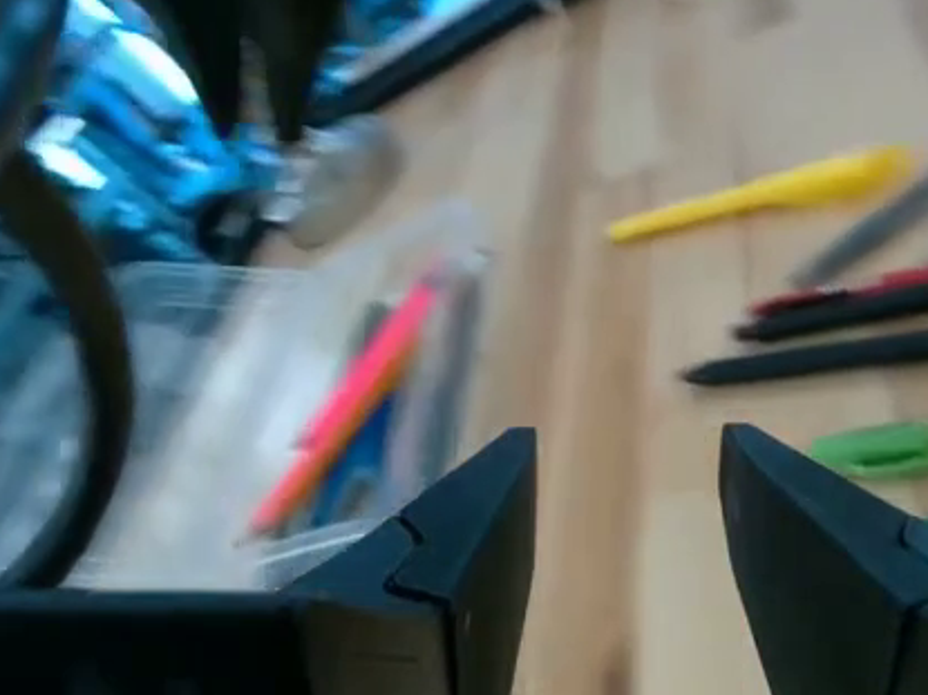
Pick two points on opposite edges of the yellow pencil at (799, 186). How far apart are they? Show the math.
Physical size ≈ 13.8 cm
Edges: (610, 229), (911, 162)
Size in pixels = √((911 - 610)² + (229 - 162)²) = 308 px
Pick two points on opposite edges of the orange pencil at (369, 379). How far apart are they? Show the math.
Physical size ≈ 15.7 cm
Edges: (249, 535), (437, 293)
Size in pixels = √((437 - 249)² + (535 - 293)²) = 306 px
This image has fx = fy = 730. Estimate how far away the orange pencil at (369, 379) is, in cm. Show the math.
Depth = focal length × physical size / size in pixels = 730 × 15.7 / 306 = 37.5 cm
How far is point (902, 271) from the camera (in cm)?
25.1
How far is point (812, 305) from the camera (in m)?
0.263
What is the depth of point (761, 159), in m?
0.342
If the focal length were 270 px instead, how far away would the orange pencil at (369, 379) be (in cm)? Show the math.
Depth = focal length × physical size / size in pixels = 270 × 15.7 / 306 = 13.9 cm
